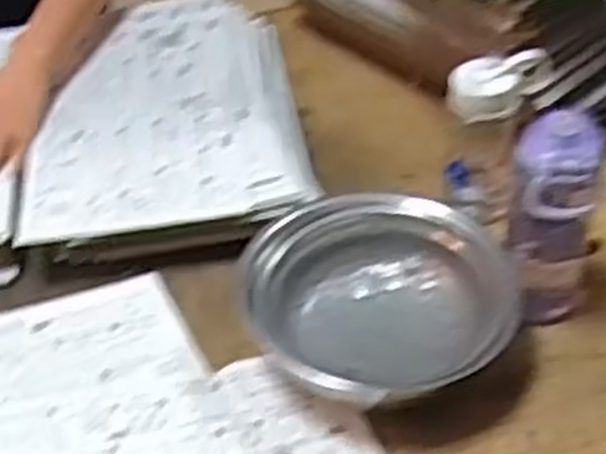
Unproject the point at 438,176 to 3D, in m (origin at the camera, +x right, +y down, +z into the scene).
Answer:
(0.144, -0.054, 1.076)

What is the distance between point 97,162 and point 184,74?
178 millimetres

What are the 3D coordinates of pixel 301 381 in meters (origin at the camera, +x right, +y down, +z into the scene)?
(-0.001, 0.139, 0.883)

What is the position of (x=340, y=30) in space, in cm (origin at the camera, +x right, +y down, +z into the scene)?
(4.6, -24.8, 127.2)

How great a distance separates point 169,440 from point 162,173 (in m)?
0.328

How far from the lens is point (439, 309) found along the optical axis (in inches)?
38.14

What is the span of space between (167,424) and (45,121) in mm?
436

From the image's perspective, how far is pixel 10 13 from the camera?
137.5 cm

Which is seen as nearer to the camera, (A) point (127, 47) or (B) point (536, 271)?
(B) point (536, 271)

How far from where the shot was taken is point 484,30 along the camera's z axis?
1023mm

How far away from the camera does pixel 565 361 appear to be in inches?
36.70

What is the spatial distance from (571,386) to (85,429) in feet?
1.456

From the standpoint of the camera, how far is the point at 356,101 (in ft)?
4.023

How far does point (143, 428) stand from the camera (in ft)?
2.813

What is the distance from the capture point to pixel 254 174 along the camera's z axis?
1.043 meters

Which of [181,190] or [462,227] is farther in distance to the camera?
[181,190]

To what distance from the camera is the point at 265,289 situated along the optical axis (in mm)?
922

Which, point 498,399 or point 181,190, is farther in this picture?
point 181,190

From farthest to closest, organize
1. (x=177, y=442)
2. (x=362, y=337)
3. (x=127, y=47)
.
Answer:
(x=127, y=47)
(x=362, y=337)
(x=177, y=442)

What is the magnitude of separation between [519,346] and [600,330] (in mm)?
84

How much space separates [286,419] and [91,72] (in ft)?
1.777

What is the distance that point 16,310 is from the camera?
3.119 feet

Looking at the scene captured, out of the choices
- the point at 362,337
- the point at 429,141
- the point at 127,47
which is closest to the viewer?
the point at 362,337
